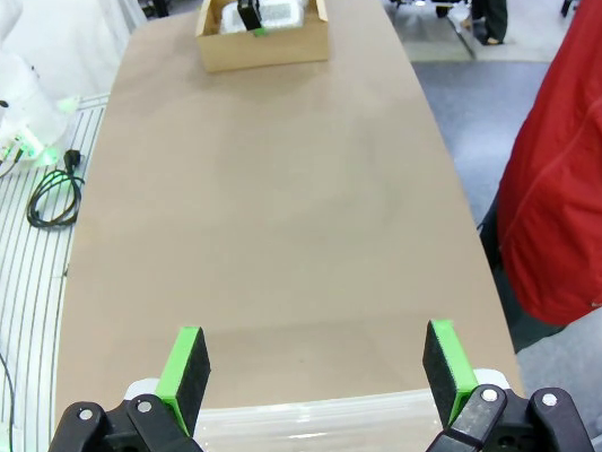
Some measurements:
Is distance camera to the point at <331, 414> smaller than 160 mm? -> no
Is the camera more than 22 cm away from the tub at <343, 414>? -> yes
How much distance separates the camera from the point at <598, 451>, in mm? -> approximately 979 mm
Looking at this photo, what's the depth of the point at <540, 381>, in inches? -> approximately 47.9 in
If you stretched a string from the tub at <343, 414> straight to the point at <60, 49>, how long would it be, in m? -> approximately 2.043 m
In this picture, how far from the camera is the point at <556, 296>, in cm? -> approximately 56.5 cm
